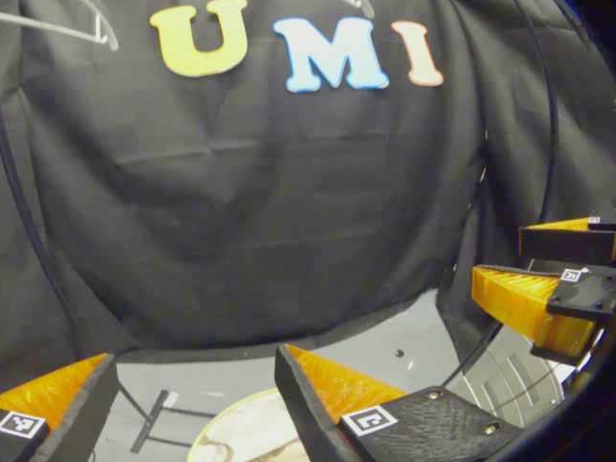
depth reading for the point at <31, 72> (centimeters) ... 52.6
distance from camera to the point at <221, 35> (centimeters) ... 69.3
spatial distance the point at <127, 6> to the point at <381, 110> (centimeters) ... 87.1
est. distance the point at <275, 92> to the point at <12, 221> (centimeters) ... 90.4
